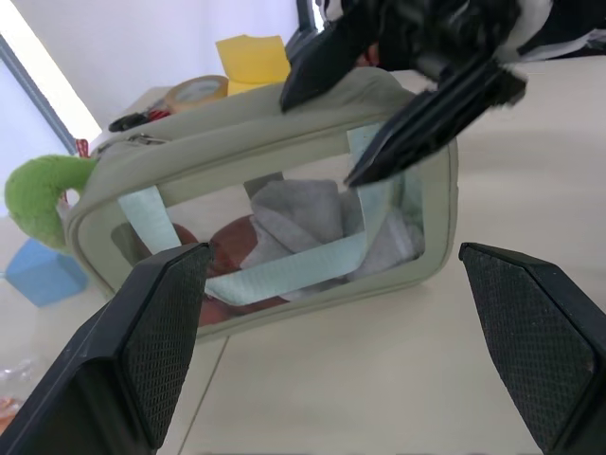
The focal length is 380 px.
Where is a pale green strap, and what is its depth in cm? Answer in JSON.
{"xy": [278, 277], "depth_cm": 27.6}
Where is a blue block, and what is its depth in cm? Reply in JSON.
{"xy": [44, 275], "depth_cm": 36.1}
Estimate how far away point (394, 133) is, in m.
0.167
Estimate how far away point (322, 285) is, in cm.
28.9
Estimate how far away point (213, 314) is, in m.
0.288
